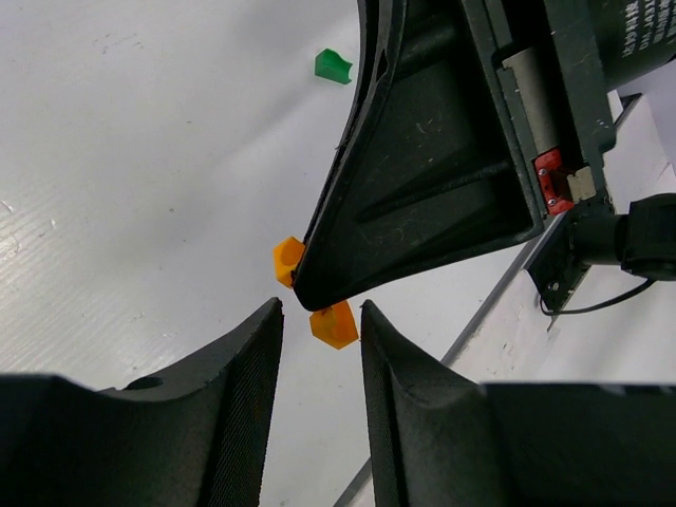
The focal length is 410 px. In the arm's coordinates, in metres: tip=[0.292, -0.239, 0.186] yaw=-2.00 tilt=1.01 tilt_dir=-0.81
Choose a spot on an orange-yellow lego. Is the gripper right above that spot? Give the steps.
Orange-yellow lego: at (335, 325)
Where the gripper would land: (320, 305)
Gap right in the picture ≈ 0.004 m
Gap up in the picture ≈ -0.008 m
Picture right, in the arm's axes = (cos(yaw), sin(yaw)) = (cos(-2.00), sin(-2.00)) = (-0.416, -0.909)
Picture up, in the arm's axes = (-sin(yaw), cos(yaw)) = (0.909, -0.416)
Move = gap right · picture right + gap up · picture up = 0.004 · (-0.416, -0.909) + (-0.008) · (0.909, -0.416) = (-0.009, 0.000) m
Goal = tip + move = (0.292, -0.239) + (-0.009, 0.000) = (0.283, -0.239) m
Distance to move = √((-0.009)² + 0.000²) = 0.009 m
Lined up (within 0.02 m)? 0.009 < 0.02, so yes
